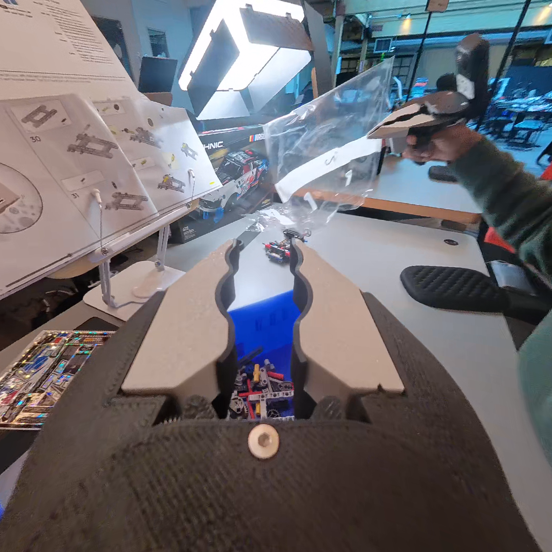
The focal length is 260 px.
how far away is the surface at x=549, y=491 from the camera in this shot
29.7 centimetres
The surface at x=178, y=260 is it farther from camera than the surface at x=259, y=228?
no
depth check: the surface at x=93, y=240 vs the surface at x=310, y=128, which is farther
the surface at x=310, y=128
Give me the depth of the surface at x=319, y=201.
50.6 centimetres
How much is the distance from the surface at x=209, y=206 to the surface at x=259, y=228?
15.5 centimetres
